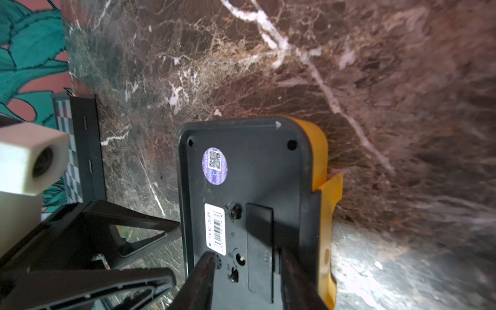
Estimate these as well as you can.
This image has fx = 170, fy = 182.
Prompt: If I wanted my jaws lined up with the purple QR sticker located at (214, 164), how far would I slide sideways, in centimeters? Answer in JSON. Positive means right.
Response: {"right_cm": -2.1}

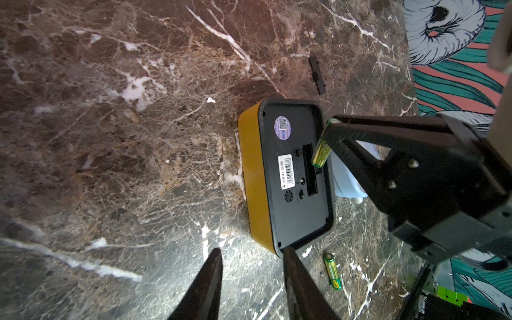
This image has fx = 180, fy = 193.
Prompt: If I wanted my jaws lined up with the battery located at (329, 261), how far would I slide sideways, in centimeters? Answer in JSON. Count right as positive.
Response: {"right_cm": 11.1}

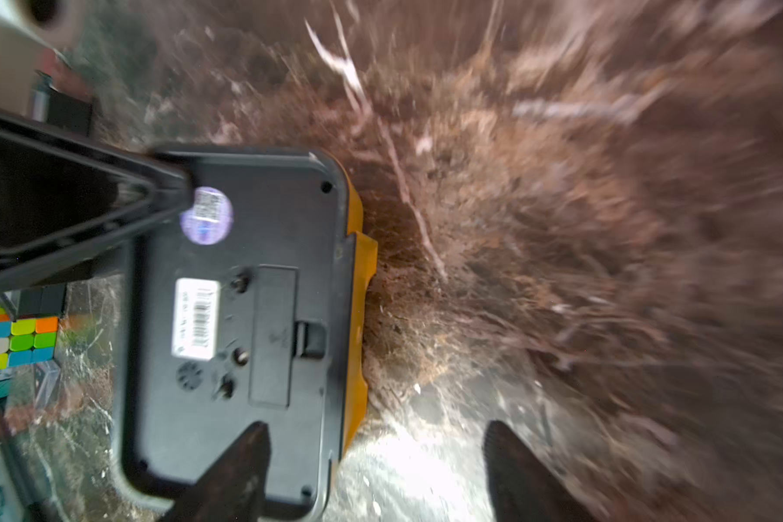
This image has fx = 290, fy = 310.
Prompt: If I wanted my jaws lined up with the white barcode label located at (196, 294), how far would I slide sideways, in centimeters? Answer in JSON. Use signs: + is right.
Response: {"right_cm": -7.8}

